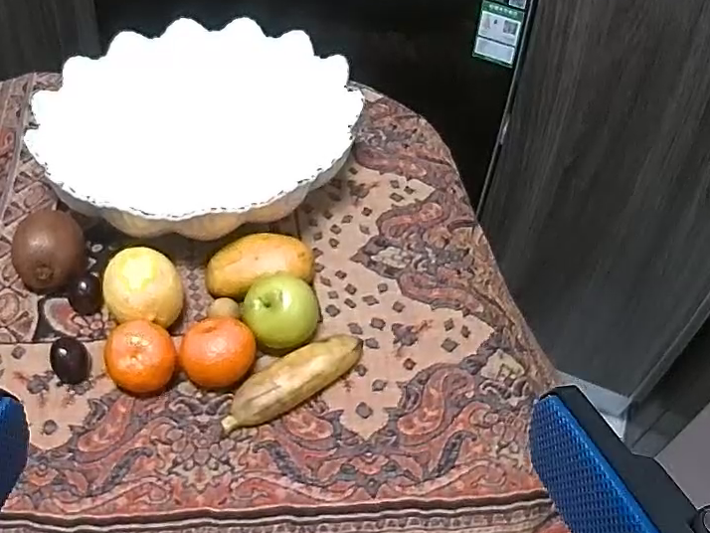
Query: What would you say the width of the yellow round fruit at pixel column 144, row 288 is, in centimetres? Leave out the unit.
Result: 5.3
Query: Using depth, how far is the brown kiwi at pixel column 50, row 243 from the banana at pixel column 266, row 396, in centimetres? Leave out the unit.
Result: 19.1
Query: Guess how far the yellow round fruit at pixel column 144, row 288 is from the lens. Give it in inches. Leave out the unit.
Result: 15.3
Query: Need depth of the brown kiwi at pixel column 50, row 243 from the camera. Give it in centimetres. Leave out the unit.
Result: 42.0
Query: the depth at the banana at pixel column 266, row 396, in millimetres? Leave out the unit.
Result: 357
